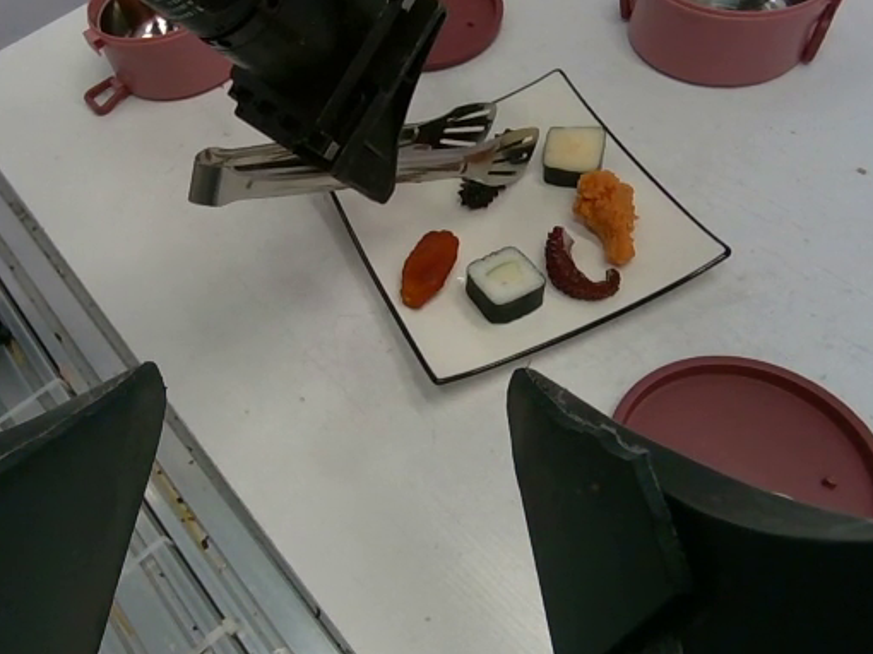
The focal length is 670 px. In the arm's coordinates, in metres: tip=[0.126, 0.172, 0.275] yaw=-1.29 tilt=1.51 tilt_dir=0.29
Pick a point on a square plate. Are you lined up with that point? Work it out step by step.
Square plate: at (454, 341)
Spot straight below the gripper: (418, 617)
Error right in the picture ~ 0.031 m
Error up in the picture ~ 0.163 m
Picture right, in the arm's axes = (cos(yaw), sin(yaw)) = (cos(-1.29), sin(-1.29)) = (0.277, -0.961)
Picture up, in the arm's axes = (-sin(yaw), cos(yaw)) = (0.961, 0.277)
Move = error right * picture right + error up * picture up = 0.031 * (0.277, -0.961) + 0.163 * (0.961, 0.277) = (0.165, 0.015) m
New position = tip + move = (0.126, 0.172) + (0.165, 0.015) = (0.291, 0.187) m
Length of the move = sqrt(0.165**2 + 0.015**2) = 0.166 m
Lined up (within 0.02 m)? 0.166 >= 0.02, so no
